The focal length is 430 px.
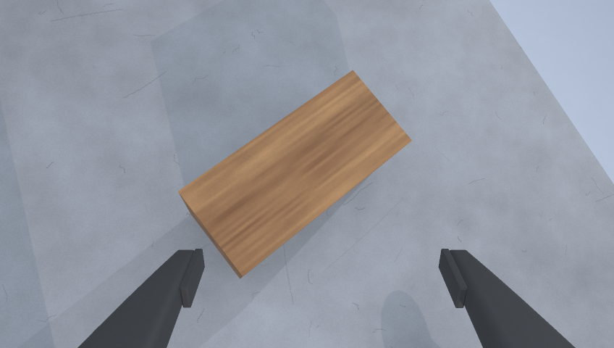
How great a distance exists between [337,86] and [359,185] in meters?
0.086

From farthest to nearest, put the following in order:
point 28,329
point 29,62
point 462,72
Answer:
point 462,72 → point 29,62 → point 28,329

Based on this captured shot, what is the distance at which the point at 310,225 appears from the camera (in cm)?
28.7

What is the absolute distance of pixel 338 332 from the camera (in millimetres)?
273

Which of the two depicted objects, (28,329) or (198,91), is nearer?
(28,329)

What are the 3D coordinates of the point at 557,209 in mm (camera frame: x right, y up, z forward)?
(188, -26, 322)

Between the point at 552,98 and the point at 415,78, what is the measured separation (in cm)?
11.8

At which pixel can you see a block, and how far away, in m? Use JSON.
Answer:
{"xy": [292, 172], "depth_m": 0.222}

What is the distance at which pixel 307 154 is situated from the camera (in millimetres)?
226

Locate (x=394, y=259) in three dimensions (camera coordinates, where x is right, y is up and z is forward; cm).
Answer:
(6.0, -5.8, 29.1)

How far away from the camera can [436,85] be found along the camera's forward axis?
33.1cm

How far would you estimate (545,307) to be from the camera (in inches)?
11.82

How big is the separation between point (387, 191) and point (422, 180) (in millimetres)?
29

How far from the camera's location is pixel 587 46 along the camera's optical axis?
1422 millimetres

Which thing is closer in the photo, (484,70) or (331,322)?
(331,322)

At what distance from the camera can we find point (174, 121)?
0.289m

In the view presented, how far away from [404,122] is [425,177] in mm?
43

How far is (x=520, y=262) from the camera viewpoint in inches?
12.03
